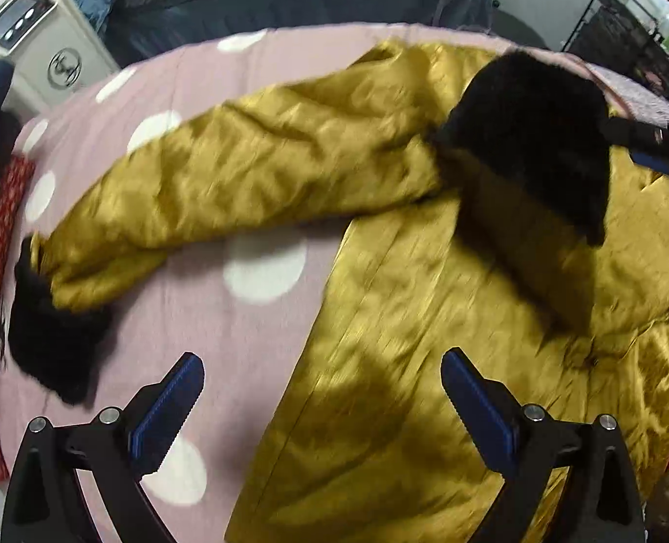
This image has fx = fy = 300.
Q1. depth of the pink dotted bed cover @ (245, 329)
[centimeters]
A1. Maybe 21.6 centimeters.

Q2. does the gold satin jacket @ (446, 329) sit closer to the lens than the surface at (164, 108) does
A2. Yes

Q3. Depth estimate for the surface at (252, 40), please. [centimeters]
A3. It's roughly 27.8 centimeters from the lens.

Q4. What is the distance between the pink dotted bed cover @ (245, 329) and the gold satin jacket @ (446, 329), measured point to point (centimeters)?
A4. About 14.5 centimeters, straight-line.

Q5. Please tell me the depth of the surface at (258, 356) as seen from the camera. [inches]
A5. Estimated at 8.3 inches.

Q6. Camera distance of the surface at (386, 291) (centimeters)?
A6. That's 19.1 centimeters.

